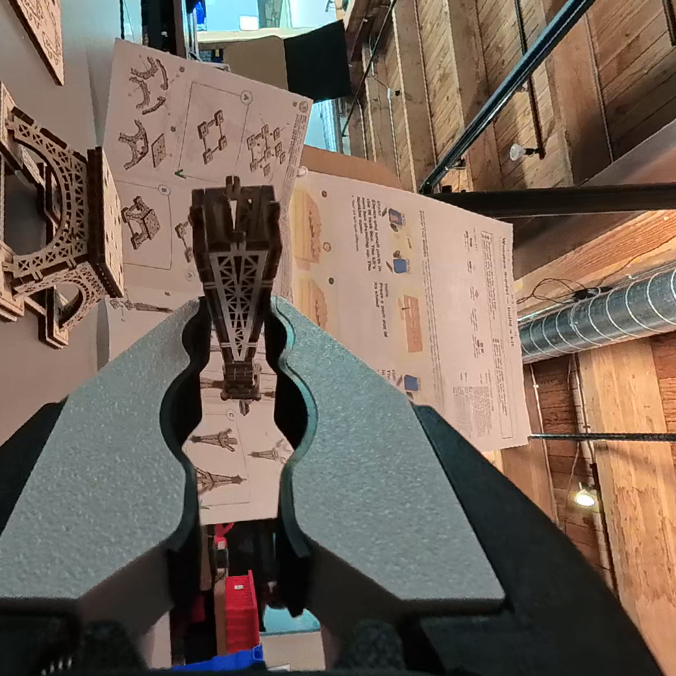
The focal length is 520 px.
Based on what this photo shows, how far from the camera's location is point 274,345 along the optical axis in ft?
0.393

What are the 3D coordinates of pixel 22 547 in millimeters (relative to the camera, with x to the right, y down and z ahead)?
(-41, 28, 61)

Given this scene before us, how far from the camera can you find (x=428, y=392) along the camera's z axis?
0.573 m

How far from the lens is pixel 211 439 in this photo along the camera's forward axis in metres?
0.361

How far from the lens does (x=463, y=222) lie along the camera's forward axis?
2.218 feet

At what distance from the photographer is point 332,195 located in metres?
0.527

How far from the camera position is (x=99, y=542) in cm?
6.4

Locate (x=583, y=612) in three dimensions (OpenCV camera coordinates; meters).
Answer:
(0.028, 0.033, 0.068)

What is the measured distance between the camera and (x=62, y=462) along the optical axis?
7.4cm

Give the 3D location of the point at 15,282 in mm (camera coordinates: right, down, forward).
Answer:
(-110, -19, 161)

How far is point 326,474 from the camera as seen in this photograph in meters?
0.081

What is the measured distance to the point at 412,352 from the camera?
56.7 centimetres
